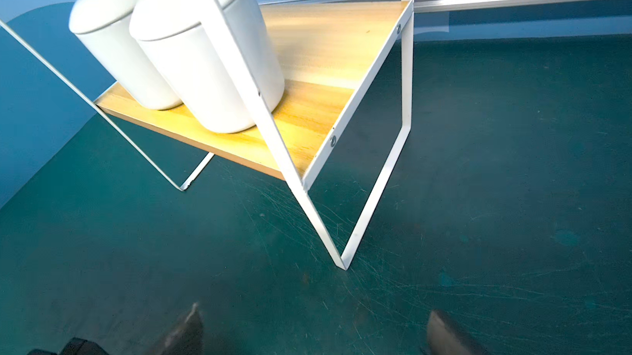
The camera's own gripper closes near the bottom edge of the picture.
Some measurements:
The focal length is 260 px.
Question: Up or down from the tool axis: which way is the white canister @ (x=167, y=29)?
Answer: Up.

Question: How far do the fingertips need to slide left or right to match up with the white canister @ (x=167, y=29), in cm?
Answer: Left by 7.8 centimeters.

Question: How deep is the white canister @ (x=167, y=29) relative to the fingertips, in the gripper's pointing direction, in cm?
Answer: Roughly 9.8 centimeters.

